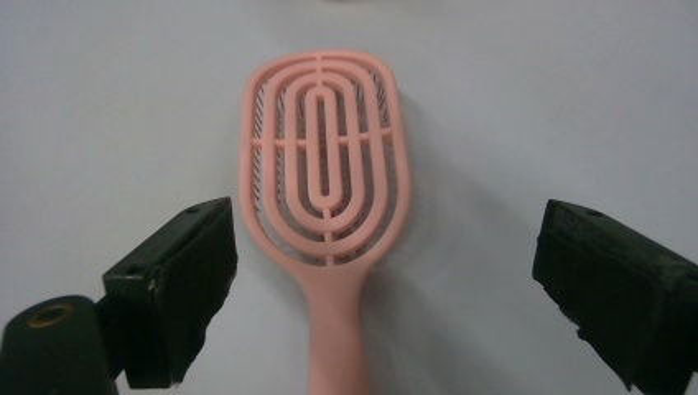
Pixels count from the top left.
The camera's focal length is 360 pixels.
point column 208, row 252 further from lens than point column 654, row 32
Answer: no
Distance, point column 208, row 252 to point column 142, row 142? Reply in plain English.
Answer: Estimated: 156 mm.
Which one's further back, point column 142, row 142 or point column 280, row 293? Reply in plain English.
Answer: My answer is point column 142, row 142.
ok so point column 155, row 227 and point column 331, row 255, which one is further away from the camera in this shot
Reply in plain English.
Answer: Point column 155, row 227 is deeper.
how about point column 41, row 157, is it farther than 300 mm from the camera
Answer: no
Find the real distance, not the image one, between point column 41, row 157 and point column 155, row 227. Reply in plain English.
Answer: They're about 86 mm apart.
